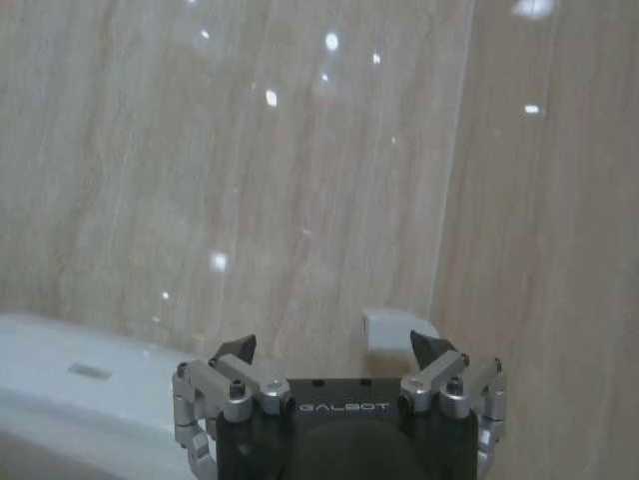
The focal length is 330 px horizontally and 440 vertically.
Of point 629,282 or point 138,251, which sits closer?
point 629,282

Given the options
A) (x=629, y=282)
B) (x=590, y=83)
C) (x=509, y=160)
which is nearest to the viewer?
(x=629, y=282)

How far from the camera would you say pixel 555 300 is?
1.166ft

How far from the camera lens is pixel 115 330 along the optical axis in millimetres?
506

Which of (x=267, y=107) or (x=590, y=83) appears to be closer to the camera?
(x=590, y=83)

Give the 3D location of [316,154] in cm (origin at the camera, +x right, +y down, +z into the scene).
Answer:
(-0.9, -12.6, 57.3)

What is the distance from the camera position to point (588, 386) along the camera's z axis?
298 mm

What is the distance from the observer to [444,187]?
0.59 metres

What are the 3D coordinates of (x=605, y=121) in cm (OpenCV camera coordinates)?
(29.8, -10.0, 33.2)

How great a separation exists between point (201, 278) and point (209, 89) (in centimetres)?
25.3

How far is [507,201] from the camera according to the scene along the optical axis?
0.48 metres

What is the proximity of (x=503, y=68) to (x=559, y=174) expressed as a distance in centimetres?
25.2

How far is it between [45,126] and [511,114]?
2.535ft

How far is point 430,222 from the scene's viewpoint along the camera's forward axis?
0.57m

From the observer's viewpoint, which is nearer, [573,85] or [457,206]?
[573,85]

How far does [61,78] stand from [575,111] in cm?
77.8

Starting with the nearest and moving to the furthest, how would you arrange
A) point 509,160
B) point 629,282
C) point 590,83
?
point 629,282 < point 590,83 < point 509,160

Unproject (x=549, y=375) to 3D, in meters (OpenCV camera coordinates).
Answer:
(0.248, 0.103, 0.345)

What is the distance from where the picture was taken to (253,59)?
23.10 inches

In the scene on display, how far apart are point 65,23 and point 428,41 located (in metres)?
0.67

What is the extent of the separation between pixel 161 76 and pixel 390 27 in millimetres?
433

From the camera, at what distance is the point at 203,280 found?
1.730 feet

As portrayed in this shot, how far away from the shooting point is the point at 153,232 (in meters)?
0.53
